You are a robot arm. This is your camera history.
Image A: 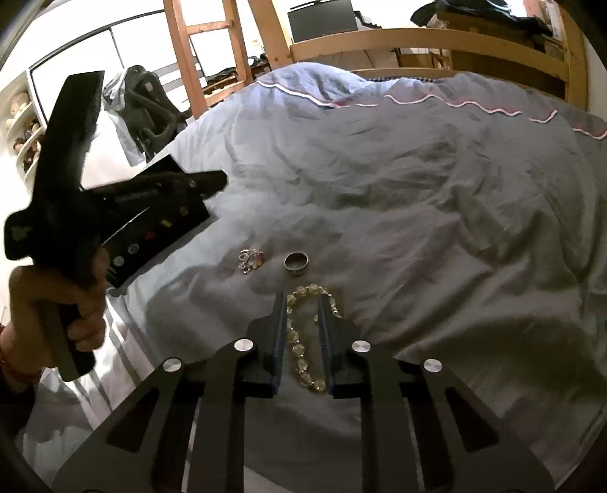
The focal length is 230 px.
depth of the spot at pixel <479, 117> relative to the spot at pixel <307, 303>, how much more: About 0.084 meters further away.
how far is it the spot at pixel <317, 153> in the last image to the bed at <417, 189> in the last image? Looks like 0.141 meters.
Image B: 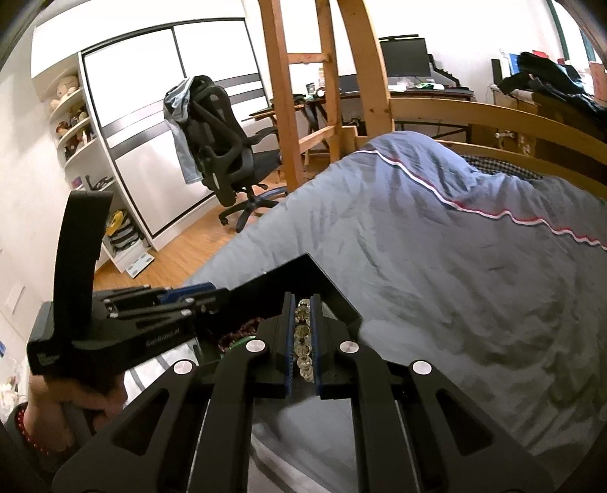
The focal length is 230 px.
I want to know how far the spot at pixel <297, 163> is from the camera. The camera is 0.649 meters from the spot at pixel <297, 163>.
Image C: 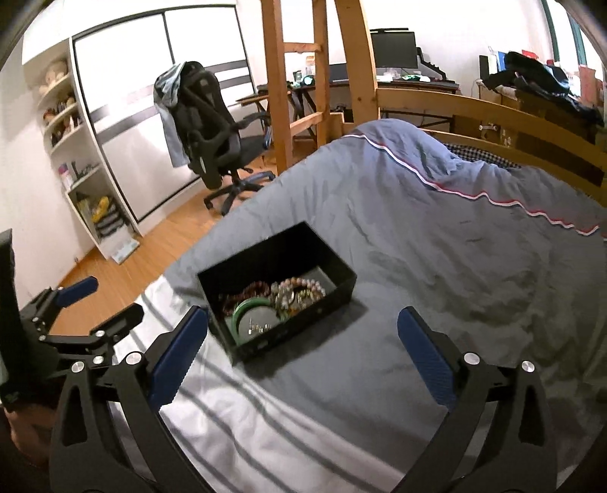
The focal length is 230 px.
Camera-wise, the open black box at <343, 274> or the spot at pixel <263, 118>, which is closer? The closer one is the open black box at <343, 274>.
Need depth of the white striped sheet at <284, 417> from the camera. Looks like 0.203 meters.
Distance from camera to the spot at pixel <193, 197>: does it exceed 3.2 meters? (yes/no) no
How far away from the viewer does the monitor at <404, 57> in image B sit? I'd estimate 1.166 meters.
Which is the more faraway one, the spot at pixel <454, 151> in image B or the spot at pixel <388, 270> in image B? The spot at pixel <454, 151> in image B is farther.
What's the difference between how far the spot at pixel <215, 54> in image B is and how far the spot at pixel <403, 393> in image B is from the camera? Estimated 1.552 meters.
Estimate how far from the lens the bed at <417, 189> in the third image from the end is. Maybe 0.196 meters.
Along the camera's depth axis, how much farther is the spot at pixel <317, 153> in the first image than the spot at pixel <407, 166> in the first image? The spot at pixel <317, 153> in the first image is farther by 0.070 meters.
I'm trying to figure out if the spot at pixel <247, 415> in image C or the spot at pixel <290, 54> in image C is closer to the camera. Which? The spot at pixel <247, 415> in image C is nearer.
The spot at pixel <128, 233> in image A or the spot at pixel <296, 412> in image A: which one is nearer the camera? Should be the spot at pixel <296, 412> in image A.
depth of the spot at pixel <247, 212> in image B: Close to 1.601 meters.
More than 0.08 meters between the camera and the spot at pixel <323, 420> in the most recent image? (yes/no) yes
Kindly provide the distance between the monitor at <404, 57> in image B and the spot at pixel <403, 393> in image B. Estimated: 1.920 meters.
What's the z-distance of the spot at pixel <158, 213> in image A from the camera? The spot at pixel <158, 213> in image A sits about 0.237 meters away.
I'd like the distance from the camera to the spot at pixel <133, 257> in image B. It's 1.685 meters away.
